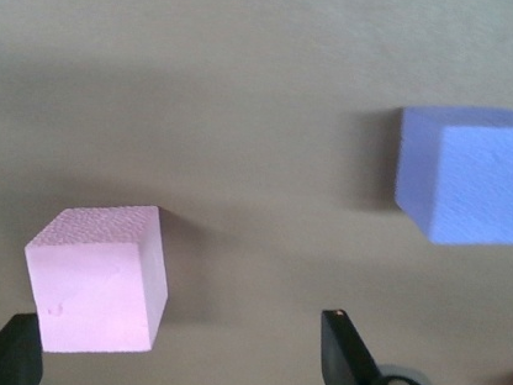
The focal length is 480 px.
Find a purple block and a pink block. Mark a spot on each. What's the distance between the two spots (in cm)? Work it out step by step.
Purple block: at (484, 172), depth ≈ 22.3 cm
Pink block: at (96, 259), depth ≈ 24.4 cm
Difference across the image ≈ 19.3 cm
Depth difference = 24.4 - 22.3 = 2.1 cm
Straight-line distance = √(difference across the image² + depth difference²) = √(19.3² + 2.1²) = 19.4 cm
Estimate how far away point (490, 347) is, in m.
0.306
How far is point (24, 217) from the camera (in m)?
0.306
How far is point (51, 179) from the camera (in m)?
0.300
